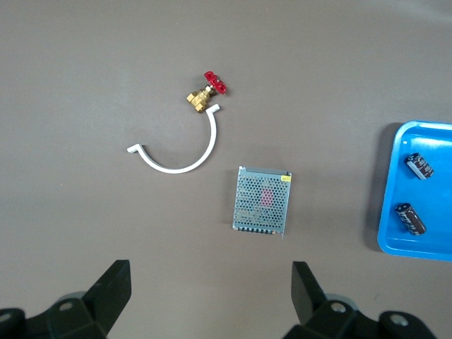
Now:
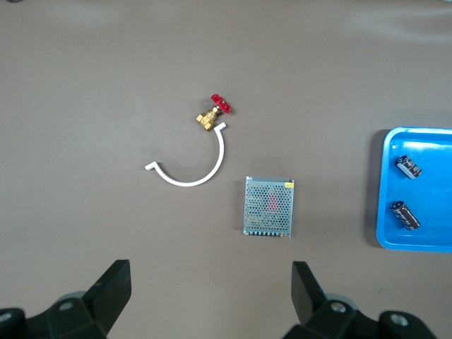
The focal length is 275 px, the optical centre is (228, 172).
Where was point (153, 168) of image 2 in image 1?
[136, 151]
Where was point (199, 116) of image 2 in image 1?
[190, 95]
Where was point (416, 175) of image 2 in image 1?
[427, 176]
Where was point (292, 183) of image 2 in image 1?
[288, 177]
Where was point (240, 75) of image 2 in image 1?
[239, 52]
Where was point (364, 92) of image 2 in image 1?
[376, 78]
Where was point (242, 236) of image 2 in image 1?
[231, 231]
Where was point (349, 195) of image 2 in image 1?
[351, 193]
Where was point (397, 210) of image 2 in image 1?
[403, 212]
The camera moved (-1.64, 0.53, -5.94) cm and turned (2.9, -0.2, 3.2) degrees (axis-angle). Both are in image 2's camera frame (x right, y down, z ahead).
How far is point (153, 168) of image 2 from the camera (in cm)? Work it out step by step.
Match in image 1: (136, 151)
Lens distortion: small
Without the rotation = (136, 151) rotated by (-2.9, 0.2, -3.2) degrees = (137, 170)
Disparity in x = 137 - 153 = -16 px
Pixels from centre = 137 - 228 = -91 px
Depth = (focal length · move right - pixels from centre · move ahead) / disparity = (275 · (-1.64) - (-91) · (-5.94)) / (-16) = (-451 - 540.54) / (-16) = -991.54 / (-16) = 62.0 cm
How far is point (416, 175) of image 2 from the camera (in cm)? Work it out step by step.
Match in image 1: (427, 176)
Lens distortion: small
Without the rotation = (427, 176) rotated by (-2.9, 0.2, -3.2) degrees = (429, 179)
Disparity in x = 429 - 416 = 13 px
Pixels from centre = 429 - 228 = 201 px
Depth = (focal length · move right - pixels from centre · move ahead) / disparity = (275 · (-1.64) - 201 · (-5.94)) / 13 = (-451 - (-1193.94)) / 13 = 742.94 / 13 = 57.1 cm
